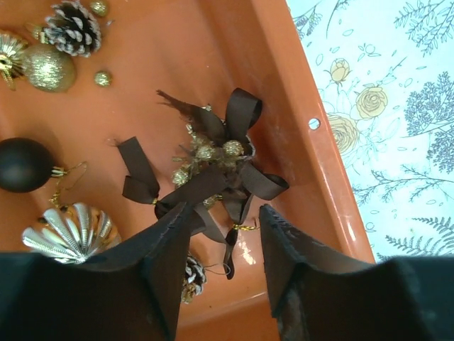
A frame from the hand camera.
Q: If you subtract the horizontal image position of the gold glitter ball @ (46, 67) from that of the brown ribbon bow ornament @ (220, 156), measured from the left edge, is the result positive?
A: yes
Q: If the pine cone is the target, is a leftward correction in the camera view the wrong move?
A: no
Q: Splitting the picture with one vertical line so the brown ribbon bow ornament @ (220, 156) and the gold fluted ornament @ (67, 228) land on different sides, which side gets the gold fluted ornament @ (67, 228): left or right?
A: left
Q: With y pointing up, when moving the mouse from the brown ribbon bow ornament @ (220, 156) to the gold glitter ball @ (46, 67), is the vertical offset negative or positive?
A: positive
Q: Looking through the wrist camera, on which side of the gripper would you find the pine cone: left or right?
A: left
